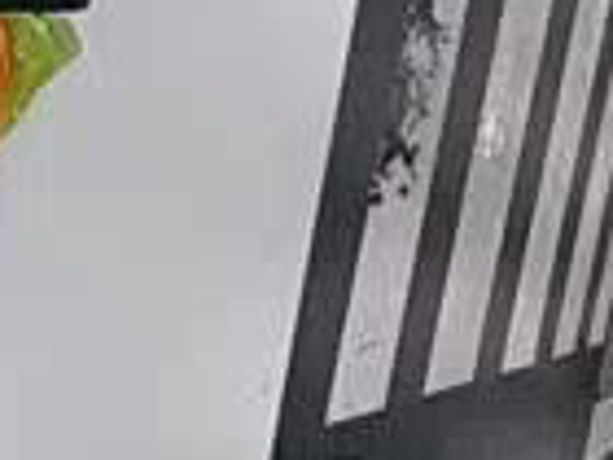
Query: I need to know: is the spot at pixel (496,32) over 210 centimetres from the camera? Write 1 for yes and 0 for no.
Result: 1
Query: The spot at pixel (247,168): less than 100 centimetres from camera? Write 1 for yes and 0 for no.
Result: 1
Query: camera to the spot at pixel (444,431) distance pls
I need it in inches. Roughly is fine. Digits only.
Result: 141
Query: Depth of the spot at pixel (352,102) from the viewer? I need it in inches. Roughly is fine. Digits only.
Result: 94
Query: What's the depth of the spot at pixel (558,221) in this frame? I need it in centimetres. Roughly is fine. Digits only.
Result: 445
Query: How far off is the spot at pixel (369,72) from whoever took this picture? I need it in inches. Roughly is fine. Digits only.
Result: 96
